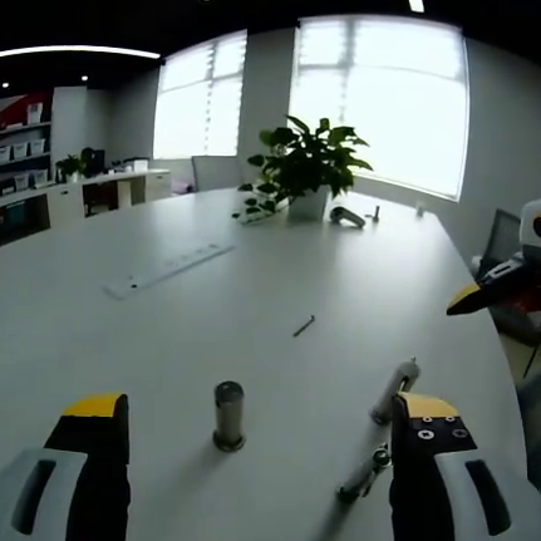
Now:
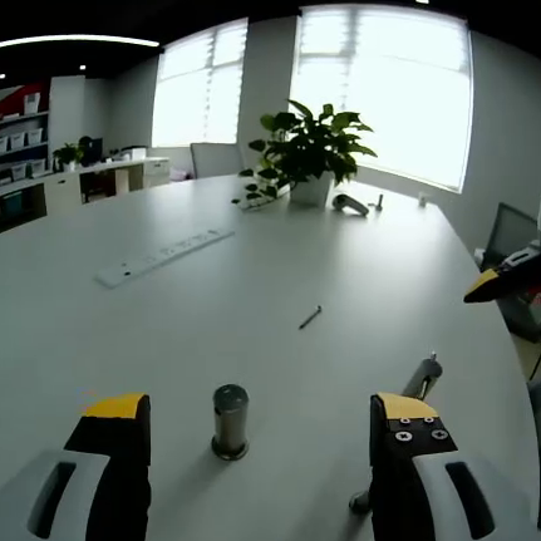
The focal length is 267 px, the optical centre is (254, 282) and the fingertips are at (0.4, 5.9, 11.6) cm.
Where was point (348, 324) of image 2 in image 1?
[342, 331]
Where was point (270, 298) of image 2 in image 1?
[267, 308]
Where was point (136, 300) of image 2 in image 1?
[141, 311]
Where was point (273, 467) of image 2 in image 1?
[268, 461]
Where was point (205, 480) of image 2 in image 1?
[205, 470]
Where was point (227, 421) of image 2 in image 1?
[227, 413]
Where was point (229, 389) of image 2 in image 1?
[227, 385]
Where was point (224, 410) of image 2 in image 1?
[224, 402]
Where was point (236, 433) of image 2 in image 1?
[234, 426]
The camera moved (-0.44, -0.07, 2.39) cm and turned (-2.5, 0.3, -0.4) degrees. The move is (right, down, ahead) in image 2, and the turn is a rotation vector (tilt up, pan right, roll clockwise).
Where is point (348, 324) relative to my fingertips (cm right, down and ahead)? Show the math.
In image 1: (342, 331)
Lens distortion: small
With the camera's turn undone = (342, 331) rotated by (2.5, -0.3, 0.4) degrees = (340, 320)
Parallax in x = 340 - 348 = -8 px, too small to triangulate
Depth ≈ 30.4 cm
Right of the camera ≈ 11.2 cm
Down from the camera ≈ 5.0 cm
From the fingertips = (right, down, depth) - fingertips = (11.2, 5.0, 30.4) - (0.4, 5.9, 11.6) = (10.8, -0.9, 18.8) cm
Would closing now pinch that exact spot? no
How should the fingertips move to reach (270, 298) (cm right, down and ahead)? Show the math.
In image 1: (267, 308)
Lens distortion: small
With the camera's turn undone = (267, 308) rotated by (2.5, -0.3, 0.4) degrees = (265, 296)
Parallax in x = 265 - 270 = -5 px, too small to triangulate
Depth ≈ 34.3 cm
Right of the camera = (x - centre x) * depth / focal length = (270 - 254) * 34.3 / 267 = 2.1 cm
Down from the camera = (y - centre y) * depth / focal length = (298 - 282) * 34.3 / 267 = 2.1 cm
From the fingertips = (right, down, depth) - fingertips = (2.1, 2.1, 34.3) - (0.4, 5.9, 11.6) = (1.7, -3.8, 22.7) cm
Would closing now pinch that exact spot? no
